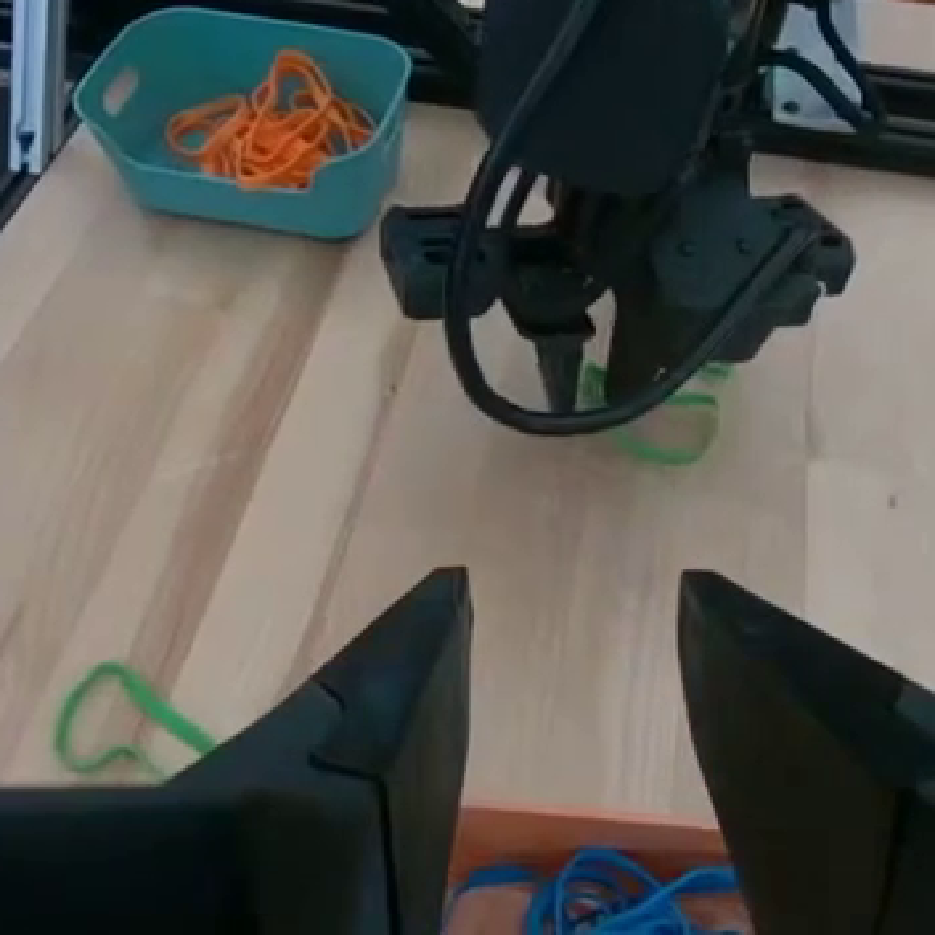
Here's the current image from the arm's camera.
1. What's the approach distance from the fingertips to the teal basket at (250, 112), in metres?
0.397 m
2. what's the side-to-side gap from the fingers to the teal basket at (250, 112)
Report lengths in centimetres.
left 14.2 cm
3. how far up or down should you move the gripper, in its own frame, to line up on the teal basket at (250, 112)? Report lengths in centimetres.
up 7.0 cm
